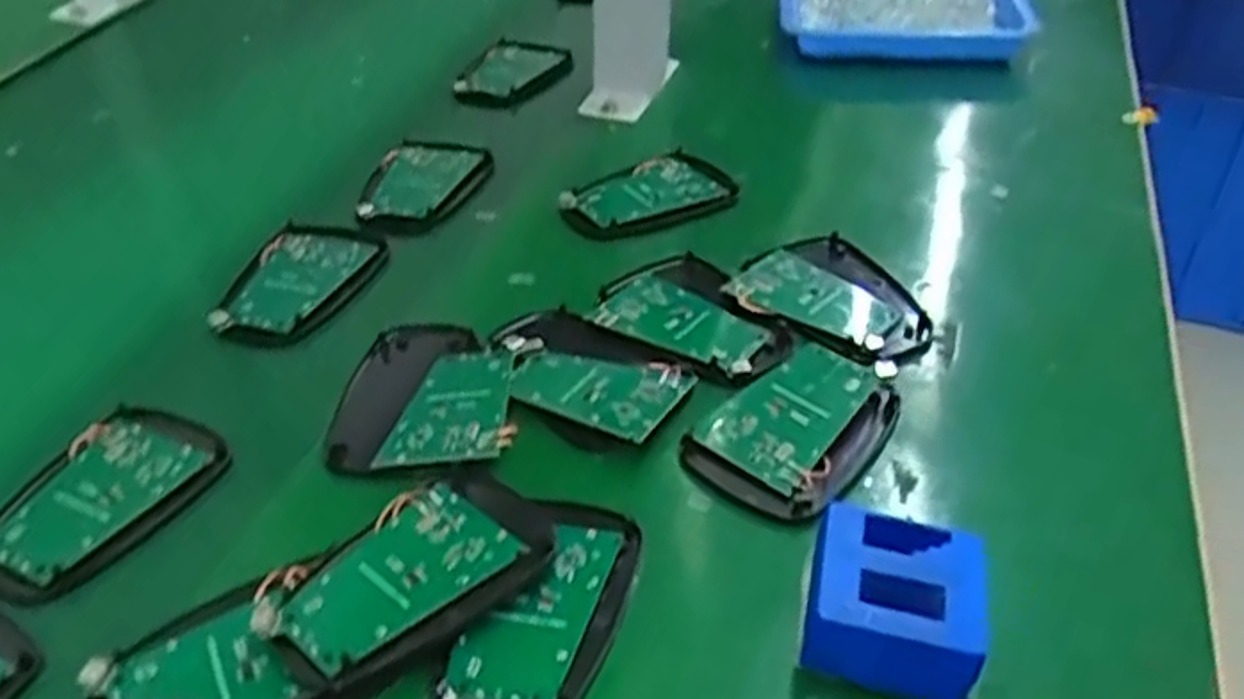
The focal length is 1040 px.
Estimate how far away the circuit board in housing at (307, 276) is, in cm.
53.4
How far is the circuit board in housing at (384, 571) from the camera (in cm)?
36.3
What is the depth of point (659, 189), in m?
0.575
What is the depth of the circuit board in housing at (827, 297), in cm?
49.6
